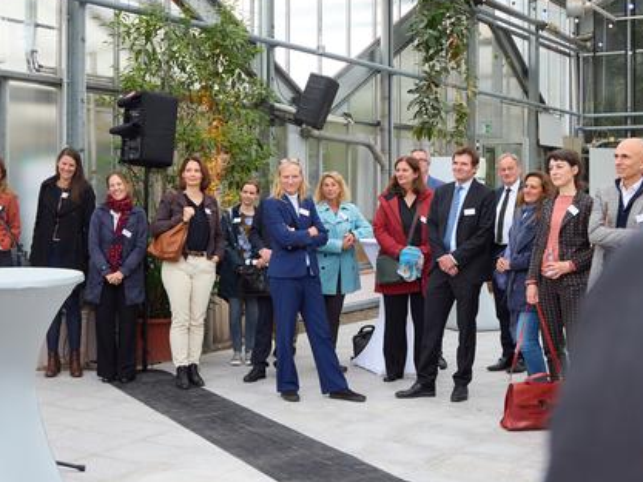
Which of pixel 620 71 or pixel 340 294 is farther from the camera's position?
pixel 620 71

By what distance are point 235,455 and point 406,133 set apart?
9.97m

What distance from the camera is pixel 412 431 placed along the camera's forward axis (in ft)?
18.8

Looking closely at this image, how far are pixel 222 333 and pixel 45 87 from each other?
2690 mm

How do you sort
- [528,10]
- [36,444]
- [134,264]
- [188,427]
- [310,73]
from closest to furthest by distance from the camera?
1. [36,444]
2. [188,427]
3. [134,264]
4. [310,73]
5. [528,10]

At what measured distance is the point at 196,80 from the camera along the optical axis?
8.94 m

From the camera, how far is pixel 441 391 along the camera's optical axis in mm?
6952

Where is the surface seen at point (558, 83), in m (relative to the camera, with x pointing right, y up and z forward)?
(4.94, 3.29, 21.59)

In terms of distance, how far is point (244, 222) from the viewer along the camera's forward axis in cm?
753

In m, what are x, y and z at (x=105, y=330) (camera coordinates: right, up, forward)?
(-1.52, -0.63, 7.02)

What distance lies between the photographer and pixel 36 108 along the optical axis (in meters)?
8.71

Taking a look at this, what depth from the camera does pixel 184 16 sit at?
9.04m

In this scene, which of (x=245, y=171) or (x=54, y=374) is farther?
(x=245, y=171)

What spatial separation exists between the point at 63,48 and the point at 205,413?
425 centimetres

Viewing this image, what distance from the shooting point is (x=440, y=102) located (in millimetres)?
14670

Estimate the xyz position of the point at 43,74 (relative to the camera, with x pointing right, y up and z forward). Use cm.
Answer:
(-243, 146, 871)

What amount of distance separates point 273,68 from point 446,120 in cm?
412

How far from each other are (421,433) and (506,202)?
224 cm

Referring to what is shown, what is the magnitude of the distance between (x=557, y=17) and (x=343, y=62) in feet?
31.5

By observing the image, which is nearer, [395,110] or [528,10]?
[395,110]

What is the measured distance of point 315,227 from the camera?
6.64 m

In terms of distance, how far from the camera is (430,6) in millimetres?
14281

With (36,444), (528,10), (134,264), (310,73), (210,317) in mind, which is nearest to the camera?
(36,444)
